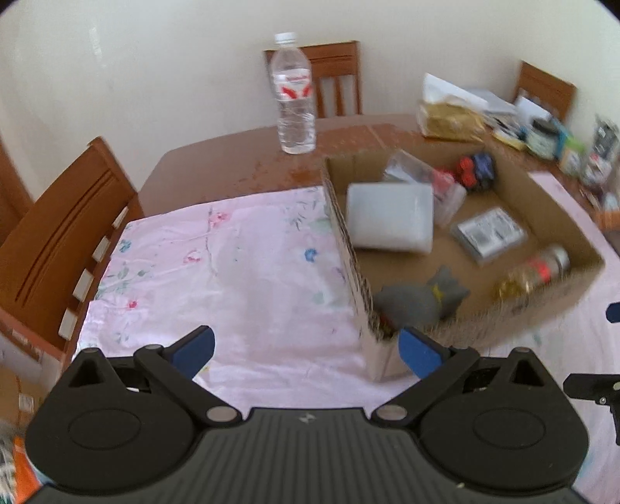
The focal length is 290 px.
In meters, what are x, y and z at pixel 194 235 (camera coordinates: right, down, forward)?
(-0.150, -0.033, 0.364)

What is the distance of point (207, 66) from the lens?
0.973m

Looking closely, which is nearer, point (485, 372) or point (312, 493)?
point (312, 493)

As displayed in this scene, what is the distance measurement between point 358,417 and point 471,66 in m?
1.605

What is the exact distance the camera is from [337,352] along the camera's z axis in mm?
236

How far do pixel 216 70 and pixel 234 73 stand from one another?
3.16 inches

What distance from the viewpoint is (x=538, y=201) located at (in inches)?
9.98

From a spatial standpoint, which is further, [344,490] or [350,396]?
[350,396]

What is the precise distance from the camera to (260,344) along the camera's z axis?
24.9 cm

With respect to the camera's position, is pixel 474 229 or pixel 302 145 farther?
pixel 302 145

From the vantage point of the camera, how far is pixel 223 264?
1.052 feet

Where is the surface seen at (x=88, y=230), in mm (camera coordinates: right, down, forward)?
(-392, -53, 407)

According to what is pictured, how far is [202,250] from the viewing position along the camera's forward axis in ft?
1.121

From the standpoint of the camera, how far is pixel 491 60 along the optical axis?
0.974 m

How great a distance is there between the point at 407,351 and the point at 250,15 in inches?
50.50

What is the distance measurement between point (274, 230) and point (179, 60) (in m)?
1.119

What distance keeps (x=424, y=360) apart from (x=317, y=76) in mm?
1208

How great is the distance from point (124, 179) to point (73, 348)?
0.363 metres

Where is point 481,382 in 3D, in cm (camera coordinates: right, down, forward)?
(6.0, 4.2, 8.0)

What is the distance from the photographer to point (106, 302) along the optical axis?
0.976 ft

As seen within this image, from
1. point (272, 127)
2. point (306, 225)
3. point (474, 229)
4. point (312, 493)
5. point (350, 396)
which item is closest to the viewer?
point (312, 493)

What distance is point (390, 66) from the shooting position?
1043 mm

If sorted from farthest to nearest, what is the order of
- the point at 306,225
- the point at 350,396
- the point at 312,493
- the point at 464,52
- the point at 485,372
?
the point at 464,52, the point at 306,225, the point at 350,396, the point at 485,372, the point at 312,493
